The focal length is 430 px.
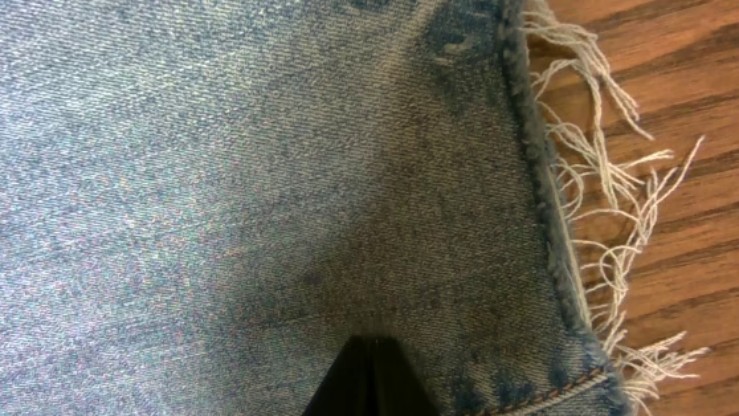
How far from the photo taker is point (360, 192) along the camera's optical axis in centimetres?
8.6

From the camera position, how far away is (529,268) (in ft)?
0.290

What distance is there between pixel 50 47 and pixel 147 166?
0.028 m

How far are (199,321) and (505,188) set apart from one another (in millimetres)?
70

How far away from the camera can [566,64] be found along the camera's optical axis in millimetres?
81

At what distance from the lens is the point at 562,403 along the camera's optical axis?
95mm

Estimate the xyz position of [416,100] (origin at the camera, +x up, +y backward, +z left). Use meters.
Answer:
(0.020, -0.081, -0.009)

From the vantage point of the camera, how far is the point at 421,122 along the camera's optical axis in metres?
0.082

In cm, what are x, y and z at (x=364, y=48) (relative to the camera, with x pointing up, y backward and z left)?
(3.0, -7.9, 0.1)

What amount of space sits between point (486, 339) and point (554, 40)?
6.2cm

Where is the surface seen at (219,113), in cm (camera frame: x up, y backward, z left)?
(1.8, -8.3, 2.9)

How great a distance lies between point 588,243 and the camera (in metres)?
0.089

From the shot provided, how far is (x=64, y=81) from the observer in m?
0.082

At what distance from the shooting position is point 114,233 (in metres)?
0.089

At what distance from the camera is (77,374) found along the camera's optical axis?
0.098 meters

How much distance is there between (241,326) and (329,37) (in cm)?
6.2

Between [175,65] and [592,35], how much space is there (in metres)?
0.079

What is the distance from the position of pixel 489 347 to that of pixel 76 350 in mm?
92
